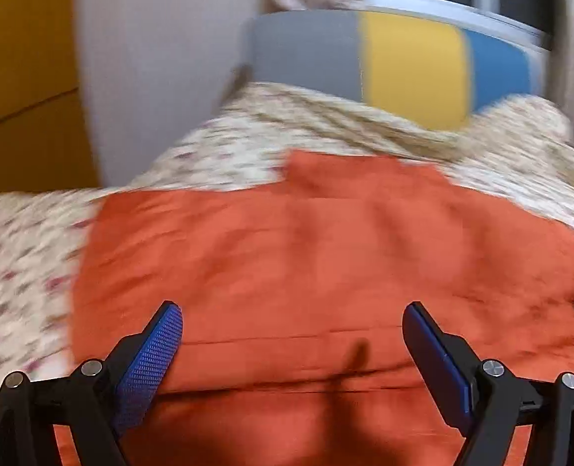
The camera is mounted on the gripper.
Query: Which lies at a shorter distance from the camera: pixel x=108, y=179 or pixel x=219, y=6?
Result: Pixel x=219, y=6
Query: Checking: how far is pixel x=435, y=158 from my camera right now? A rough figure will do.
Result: About 87 cm
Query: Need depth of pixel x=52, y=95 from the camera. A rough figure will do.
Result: About 102 cm
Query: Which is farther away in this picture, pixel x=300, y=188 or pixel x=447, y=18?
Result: Pixel x=447, y=18
